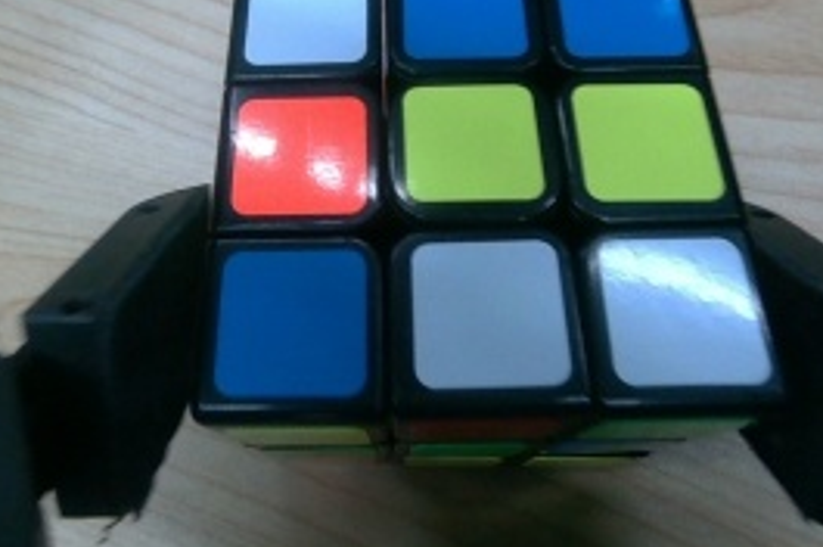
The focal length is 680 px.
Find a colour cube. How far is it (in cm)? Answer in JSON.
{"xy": [489, 309], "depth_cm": 6.0}
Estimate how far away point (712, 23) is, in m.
0.149
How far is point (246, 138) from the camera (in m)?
0.068
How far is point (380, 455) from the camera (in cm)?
10.1
